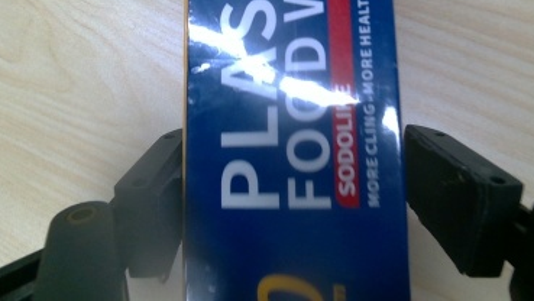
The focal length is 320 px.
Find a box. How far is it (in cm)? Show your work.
Position in the image: (295, 207)
Edges: (187, 127), (400, 127)
Apparent size = 400 - 187 = 213 px
True size: about 4.9 cm
Depth = focal length * true size / apparent size = 320 * 4.9 / 213 = 7.4 cm
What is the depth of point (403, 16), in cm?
12.6
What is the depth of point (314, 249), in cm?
6.8
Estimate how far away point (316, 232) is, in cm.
6.8
